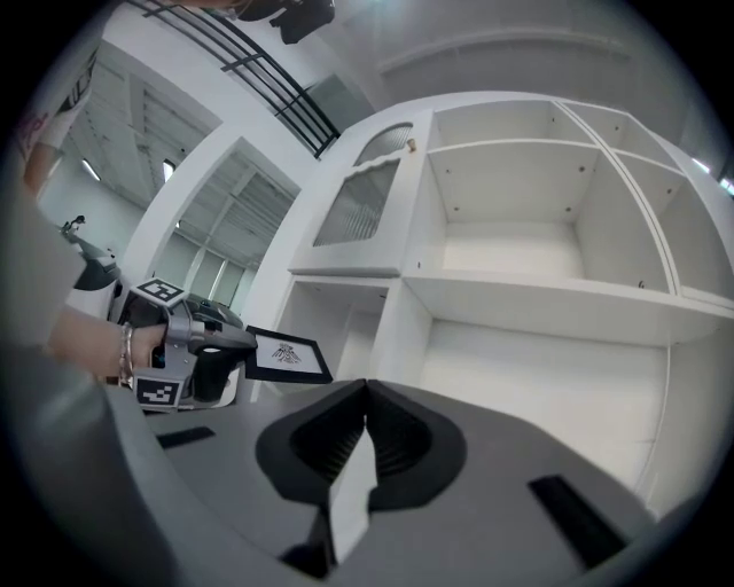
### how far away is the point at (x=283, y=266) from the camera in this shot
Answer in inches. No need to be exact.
39 in

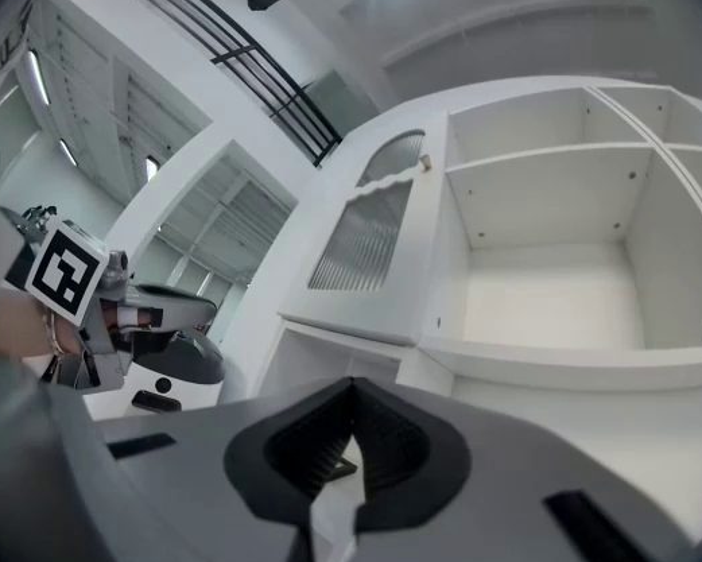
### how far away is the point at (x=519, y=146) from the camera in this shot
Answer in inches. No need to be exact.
16 in

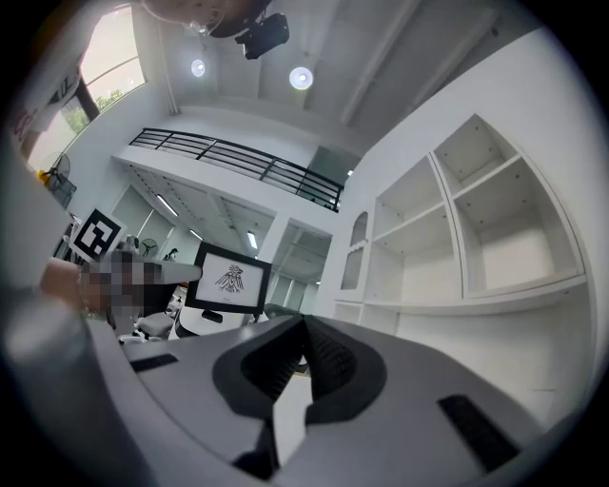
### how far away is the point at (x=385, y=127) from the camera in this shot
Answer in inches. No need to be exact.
112 in

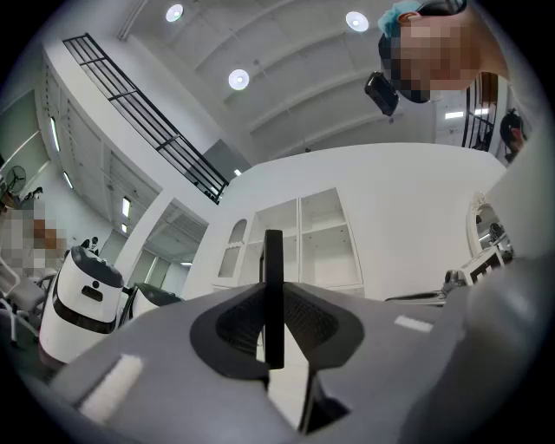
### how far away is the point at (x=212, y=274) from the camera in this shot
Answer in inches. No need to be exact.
54 in

